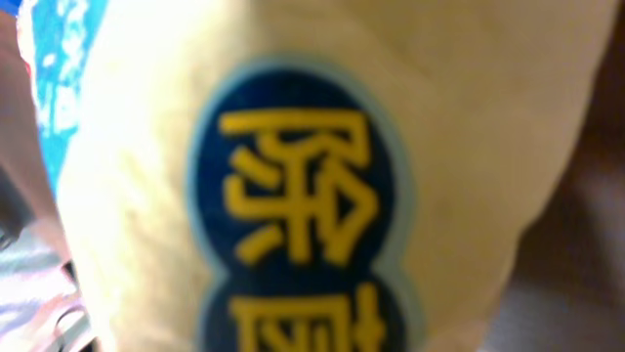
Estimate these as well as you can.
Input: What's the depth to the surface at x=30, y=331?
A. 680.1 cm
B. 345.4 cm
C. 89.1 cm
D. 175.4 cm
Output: C
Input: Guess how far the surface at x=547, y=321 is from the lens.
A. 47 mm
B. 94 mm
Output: B
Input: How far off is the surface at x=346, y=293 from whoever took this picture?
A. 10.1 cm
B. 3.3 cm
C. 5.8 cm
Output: C
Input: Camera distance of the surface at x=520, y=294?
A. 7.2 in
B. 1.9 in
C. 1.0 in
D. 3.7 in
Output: D
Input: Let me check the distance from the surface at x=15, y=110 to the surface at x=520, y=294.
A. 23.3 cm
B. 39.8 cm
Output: B
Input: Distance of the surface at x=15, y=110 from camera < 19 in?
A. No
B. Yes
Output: B
